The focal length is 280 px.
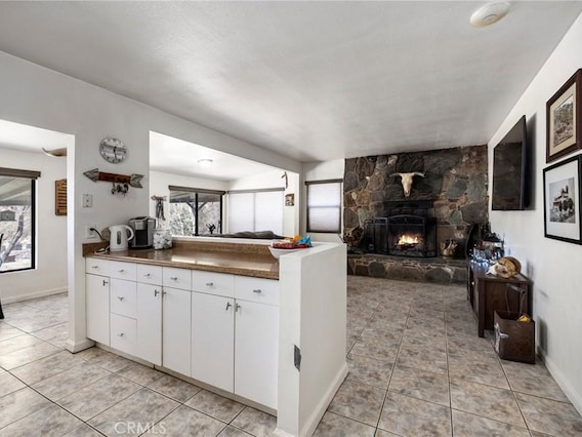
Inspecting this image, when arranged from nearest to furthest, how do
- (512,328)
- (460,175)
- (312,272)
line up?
(312,272), (512,328), (460,175)

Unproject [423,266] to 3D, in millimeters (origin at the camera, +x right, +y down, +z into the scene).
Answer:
(2293, 821, 4850)

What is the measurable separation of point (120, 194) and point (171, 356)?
1696 mm

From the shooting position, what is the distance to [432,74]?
2433mm

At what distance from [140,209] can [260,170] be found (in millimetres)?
4545

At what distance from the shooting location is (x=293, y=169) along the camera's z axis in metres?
6.39

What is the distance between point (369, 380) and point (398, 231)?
4048 mm

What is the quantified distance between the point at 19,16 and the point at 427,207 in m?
5.71

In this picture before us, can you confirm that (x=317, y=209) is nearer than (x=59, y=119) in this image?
No

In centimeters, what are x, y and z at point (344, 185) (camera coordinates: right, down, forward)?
(118, -73, 619)

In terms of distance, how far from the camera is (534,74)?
7.81ft

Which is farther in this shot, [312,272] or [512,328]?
[512,328]

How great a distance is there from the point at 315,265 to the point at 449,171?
4.76 meters

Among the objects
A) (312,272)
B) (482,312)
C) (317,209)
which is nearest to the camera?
(312,272)

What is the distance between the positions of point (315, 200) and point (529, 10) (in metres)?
5.23

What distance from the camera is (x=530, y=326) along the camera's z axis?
2165 millimetres

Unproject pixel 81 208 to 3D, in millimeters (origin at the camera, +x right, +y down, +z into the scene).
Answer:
(-1841, -86, 2501)

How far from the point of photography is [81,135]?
2.51 meters

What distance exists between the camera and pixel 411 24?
5.82ft

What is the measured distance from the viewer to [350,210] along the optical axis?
20.0 ft

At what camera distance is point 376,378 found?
202 cm

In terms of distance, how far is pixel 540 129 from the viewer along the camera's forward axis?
2.28m

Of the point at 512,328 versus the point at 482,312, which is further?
the point at 482,312
